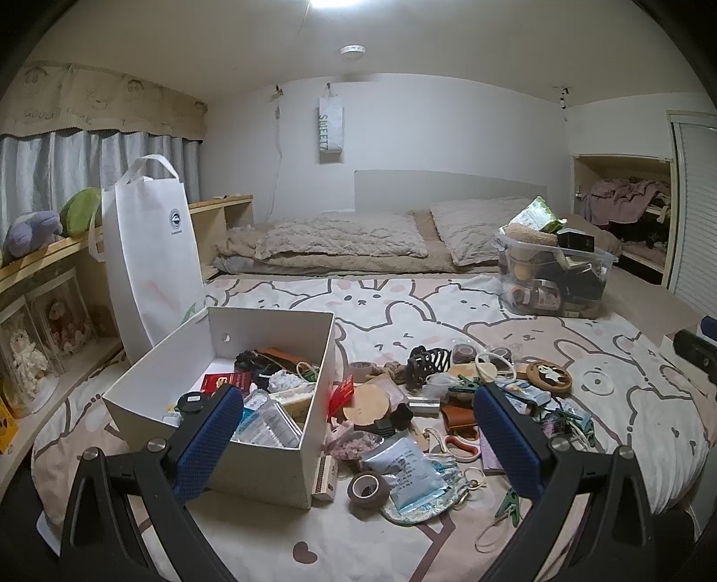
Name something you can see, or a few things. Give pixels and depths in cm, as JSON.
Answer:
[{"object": "white open box", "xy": [287, 466], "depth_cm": 21.0}, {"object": "panda coaster", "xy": [549, 378], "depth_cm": 38.0}, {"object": "white tote bag", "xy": [148, 260], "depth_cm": 41.2}, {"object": "tape roll", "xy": [370, 488], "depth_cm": 26.3}]

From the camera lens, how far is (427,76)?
103.5 cm

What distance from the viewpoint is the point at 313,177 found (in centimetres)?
130.6

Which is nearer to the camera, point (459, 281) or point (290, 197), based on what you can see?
point (459, 281)

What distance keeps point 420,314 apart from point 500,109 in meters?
1.352

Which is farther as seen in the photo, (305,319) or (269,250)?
(269,250)

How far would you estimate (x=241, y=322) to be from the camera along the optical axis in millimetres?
498

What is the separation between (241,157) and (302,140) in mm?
353

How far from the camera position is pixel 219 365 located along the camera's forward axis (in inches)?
19.47

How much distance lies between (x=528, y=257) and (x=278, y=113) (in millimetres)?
1349

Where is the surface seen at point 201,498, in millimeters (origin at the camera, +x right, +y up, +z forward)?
(-181, -226, 227)

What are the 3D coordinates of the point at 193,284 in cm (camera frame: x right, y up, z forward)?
(-38.2, 5.2, 57.0)

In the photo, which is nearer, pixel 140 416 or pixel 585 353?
pixel 140 416

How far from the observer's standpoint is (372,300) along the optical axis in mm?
784

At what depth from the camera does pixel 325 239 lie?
103.0cm

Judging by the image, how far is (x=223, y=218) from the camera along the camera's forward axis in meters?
1.060

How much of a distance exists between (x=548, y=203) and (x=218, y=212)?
1.798 m

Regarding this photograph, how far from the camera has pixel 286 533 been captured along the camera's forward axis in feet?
0.680
